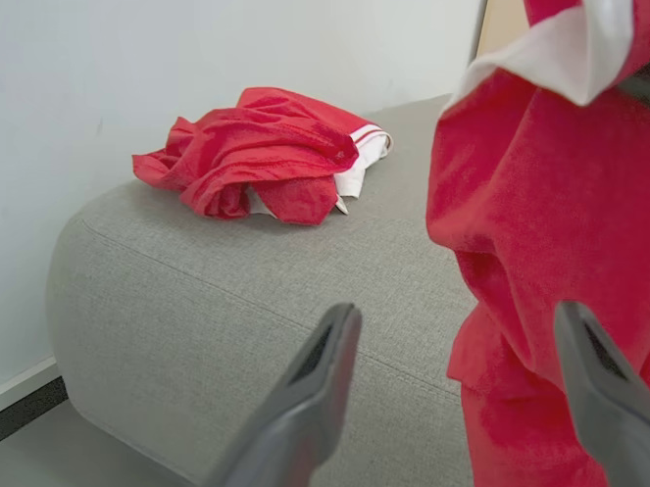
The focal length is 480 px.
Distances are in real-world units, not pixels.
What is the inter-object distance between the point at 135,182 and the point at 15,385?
0.32m

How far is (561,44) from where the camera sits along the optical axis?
0.387 feet

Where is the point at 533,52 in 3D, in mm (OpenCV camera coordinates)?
(56, -53, 124)

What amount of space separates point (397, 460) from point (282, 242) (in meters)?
0.21

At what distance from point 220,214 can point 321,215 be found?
0.293 feet

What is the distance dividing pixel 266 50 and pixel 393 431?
676 mm

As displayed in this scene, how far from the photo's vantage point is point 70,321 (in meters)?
0.50

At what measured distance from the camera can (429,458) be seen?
32.2cm

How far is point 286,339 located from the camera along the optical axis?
0.38 m

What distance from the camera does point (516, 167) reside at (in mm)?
146

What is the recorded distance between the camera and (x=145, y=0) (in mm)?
644

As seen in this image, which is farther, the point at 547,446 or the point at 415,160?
the point at 415,160

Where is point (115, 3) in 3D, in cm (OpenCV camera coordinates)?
(-22.8, -26.8, 61.8)

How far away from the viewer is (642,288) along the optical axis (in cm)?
14.0

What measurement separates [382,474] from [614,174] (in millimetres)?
283

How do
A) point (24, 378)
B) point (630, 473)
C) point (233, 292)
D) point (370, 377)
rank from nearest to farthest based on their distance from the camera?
point (630, 473) < point (370, 377) < point (233, 292) < point (24, 378)

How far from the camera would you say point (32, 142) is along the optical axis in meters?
0.60

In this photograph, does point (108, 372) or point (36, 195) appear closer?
point (108, 372)

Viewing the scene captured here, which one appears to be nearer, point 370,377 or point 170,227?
point 370,377

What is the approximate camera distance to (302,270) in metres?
0.41

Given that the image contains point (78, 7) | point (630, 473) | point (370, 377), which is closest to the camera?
point (630, 473)

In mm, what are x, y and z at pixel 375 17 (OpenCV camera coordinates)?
(110, -475, 1037)

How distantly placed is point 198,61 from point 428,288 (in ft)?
1.68
